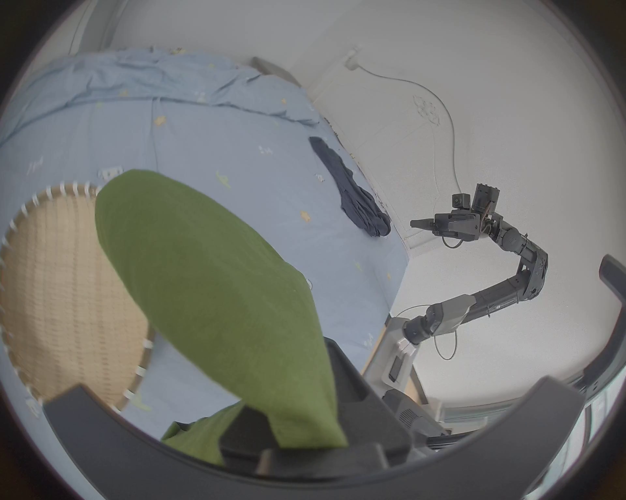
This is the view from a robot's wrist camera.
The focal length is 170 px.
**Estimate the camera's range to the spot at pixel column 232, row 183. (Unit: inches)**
I'd estimate 13.4 inches.

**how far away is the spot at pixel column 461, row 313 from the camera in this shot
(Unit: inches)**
Roughly 14.4 inches from the viewpoint.

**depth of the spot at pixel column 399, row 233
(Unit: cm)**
101.7 centimetres or so.

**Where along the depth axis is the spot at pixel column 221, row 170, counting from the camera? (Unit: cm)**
Estimated at 33.0 centimetres.

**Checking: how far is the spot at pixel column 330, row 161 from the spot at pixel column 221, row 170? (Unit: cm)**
approx 50.3 centimetres

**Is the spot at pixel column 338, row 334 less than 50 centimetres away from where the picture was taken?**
yep

